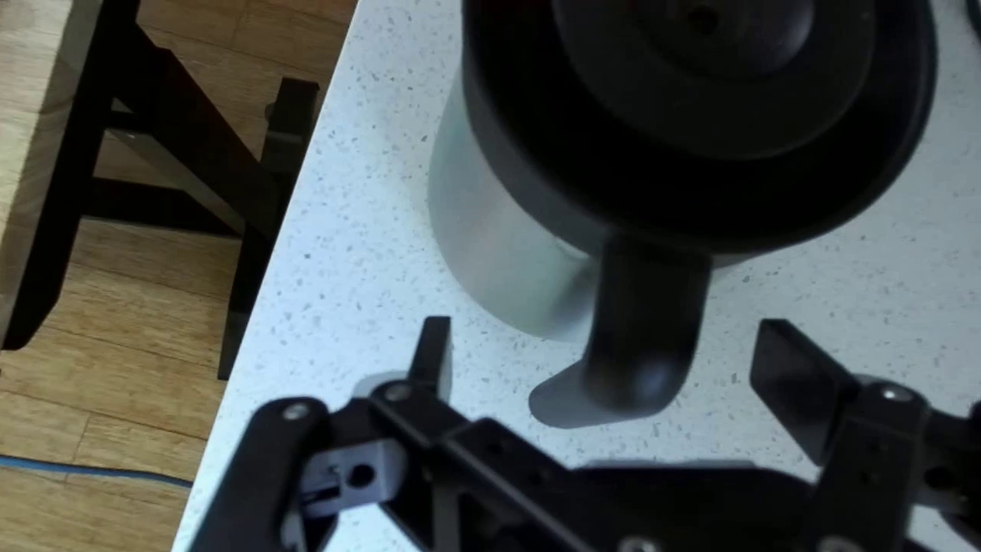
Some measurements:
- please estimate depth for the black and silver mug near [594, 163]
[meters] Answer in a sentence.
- The distance from the camera to the black and silver mug near [594, 163] is 0.138 m.
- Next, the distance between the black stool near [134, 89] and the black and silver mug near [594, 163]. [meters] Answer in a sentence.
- From the black stool near [134, 89] to the black and silver mug near [594, 163] it is 0.585 m.
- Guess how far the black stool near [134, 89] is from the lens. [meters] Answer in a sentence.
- The distance between the camera and the black stool near [134, 89] comes out to 0.555 m.
